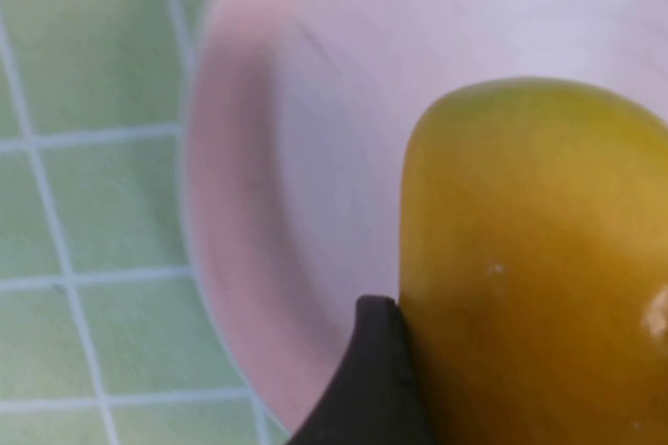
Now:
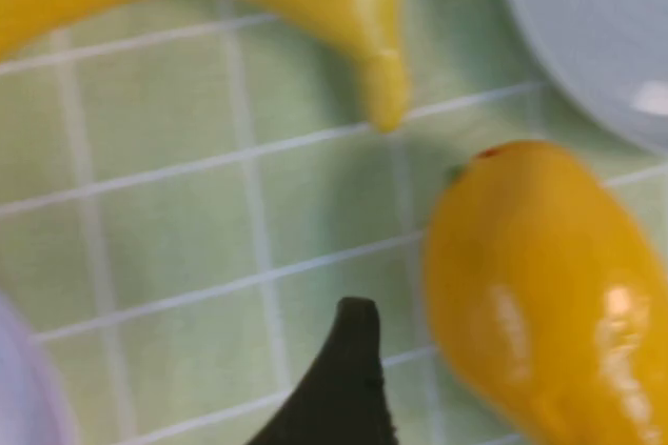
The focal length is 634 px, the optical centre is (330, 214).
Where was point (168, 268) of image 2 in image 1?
out of view
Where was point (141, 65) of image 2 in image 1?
out of view
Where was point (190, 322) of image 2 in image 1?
out of view
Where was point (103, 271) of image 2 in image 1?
out of view
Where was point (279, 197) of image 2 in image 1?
out of view
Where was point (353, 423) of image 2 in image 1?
on the gripper
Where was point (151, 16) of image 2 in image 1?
out of view
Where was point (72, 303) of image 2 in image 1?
out of view
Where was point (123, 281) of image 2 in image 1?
out of view
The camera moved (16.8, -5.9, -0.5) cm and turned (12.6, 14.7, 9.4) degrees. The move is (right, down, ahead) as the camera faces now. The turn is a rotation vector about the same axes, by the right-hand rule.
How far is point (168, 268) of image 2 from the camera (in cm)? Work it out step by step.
Match in image 1: out of view, so can't triangulate
Estimated depth: about 20.0 cm
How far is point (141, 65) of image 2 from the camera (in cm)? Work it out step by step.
Match in image 1: out of view, so can't triangulate
Estimated depth: about 19.6 cm
